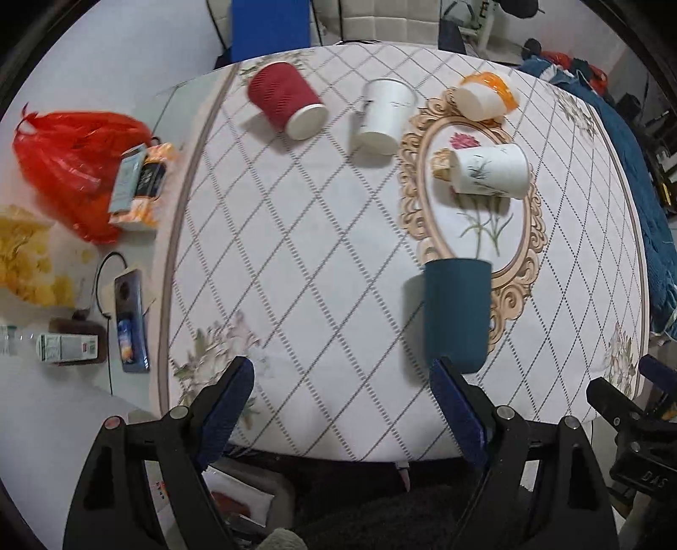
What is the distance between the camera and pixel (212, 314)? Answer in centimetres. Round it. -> I'd say 30 centimetres.
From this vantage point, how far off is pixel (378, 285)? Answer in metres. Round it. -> Pixel (378, 285) sits about 0.28 metres away.
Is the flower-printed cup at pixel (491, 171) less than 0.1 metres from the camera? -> No.
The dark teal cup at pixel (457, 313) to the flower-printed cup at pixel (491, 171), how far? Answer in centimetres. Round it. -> 16 centimetres
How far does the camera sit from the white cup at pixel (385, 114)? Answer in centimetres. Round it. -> Depth: 25 centimetres.
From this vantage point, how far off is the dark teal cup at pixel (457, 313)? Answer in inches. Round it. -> 8 inches or so.
